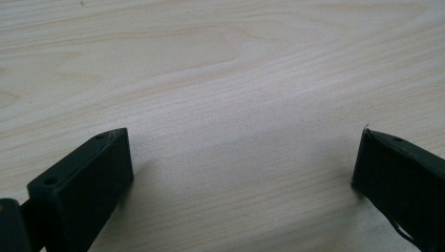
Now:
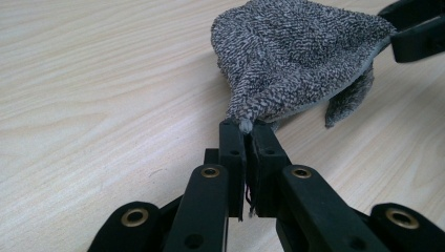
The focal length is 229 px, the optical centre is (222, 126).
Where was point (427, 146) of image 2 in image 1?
out of view
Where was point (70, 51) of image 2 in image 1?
out of view
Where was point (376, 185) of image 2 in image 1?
out of view
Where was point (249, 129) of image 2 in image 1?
out of view
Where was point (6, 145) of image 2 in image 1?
[332, 19]
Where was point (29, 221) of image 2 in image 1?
[380, 89]
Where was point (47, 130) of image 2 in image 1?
[365, 13]
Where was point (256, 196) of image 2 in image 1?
on the gripper
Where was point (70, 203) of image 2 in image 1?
[416, 83]
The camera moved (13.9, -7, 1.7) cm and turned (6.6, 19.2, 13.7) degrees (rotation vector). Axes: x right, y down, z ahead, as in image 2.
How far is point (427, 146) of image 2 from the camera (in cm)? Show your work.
Match in image 1: out of view, so can't triangulate
Depth ≈ 19.9 cm
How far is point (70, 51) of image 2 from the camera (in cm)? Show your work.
Match in image 1: out of view, so can't triangulate
Depth ≈ 19.7 cm
